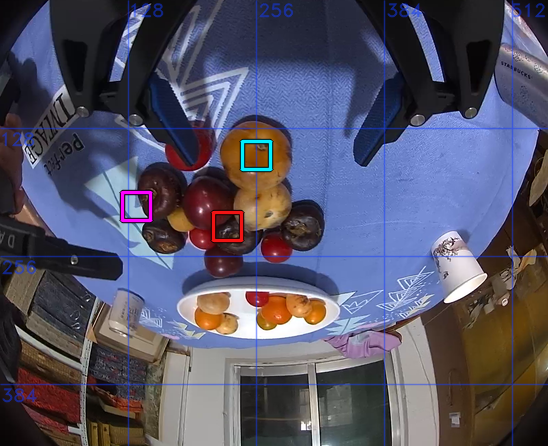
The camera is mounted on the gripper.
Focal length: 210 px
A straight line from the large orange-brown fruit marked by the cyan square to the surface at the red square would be 3.1 in long.
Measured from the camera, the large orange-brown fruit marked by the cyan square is 4.5 in away.
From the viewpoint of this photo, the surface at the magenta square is 7.0 in away.
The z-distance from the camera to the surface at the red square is 6.9 in.
